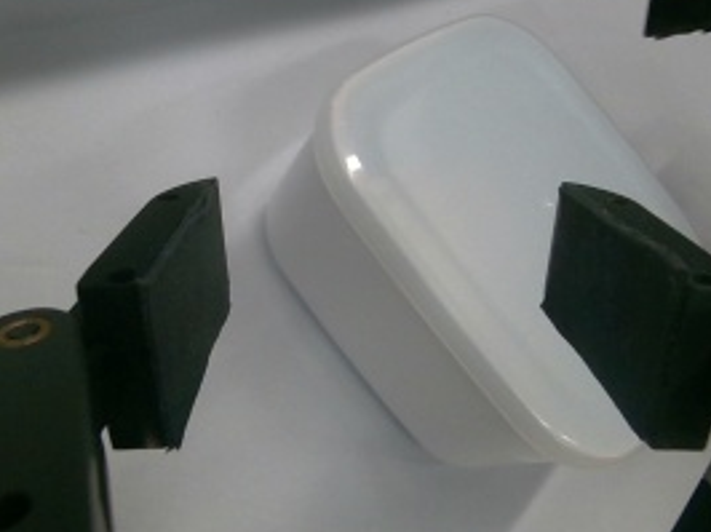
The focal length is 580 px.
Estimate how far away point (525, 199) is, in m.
0.166
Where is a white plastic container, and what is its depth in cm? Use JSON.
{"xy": [410, 209], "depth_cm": 14.3}
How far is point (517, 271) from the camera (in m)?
0.152
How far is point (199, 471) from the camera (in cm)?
15.6
